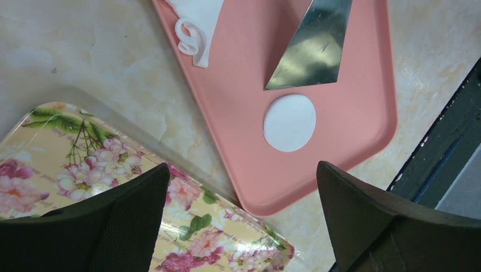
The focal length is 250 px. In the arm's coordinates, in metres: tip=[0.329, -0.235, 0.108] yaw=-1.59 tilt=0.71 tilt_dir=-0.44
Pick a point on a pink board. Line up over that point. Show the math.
Pink board: at (363, 85)
Going straight down, the gripper lands at: (213, 136)
Offset right in the image ≈ 0.178 m
Offset up in the image ≈ 0.046 m
Image right, in the arm's axes = (cos(yaw), sin(yaw)) = (cos(-1.59), sin(-1.59)) = (-0.019, -1.000)
Image up, in the arm's axes = (-sin(yaw), cos(yaw)) = (1.000, -0.019)
Move = offset right * image right + offset up * image up = 0.178 * (-0.019, -1.000) + 0.046 * (1.000, -0.019) = (0.043, -0.179) m
Target = tip + move = (0.329, -0.235) + (0.043, -0.179) = (0.372, -0.414) m
Distance to move = sqrt(0.043^2 + (-0.179)^2) = 0.184 m
Lined up already (within 0.02 m)? 0.184 >= 0.02, so no
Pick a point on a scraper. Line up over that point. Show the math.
Scraper: at (312, 48)
Going straight down, the gripper lands at: (213, 136)
Offset right in the image ≈ 0.087 m
Offset up in the image ≈ 0.081 m
Image right, in the arm's axes = (cos(yaw), sin(yaw)) = (cos(-1.59), sin(-1.59)) = (-0.019, -1.000)
Image up, in the arm's axes = (-sin(yaw), cos(yaw)) = (1.000, -0.019)
Move = offset right * image right + offset up * image up = 0.087 * (-0.019, -1.000) + 0.081 * (1.000, -0.019) = (0.079, -0.089) m
Target = tip + move = (0.329, -0.235) + (0.079, -0.089) = (0.408, -0.324) m
Distance to move = sqrt(0.079^2 + (-0.089)^2) = 0.119 m
Lined up already (within 0.02 m)? 0.119 >= 0.02, so no
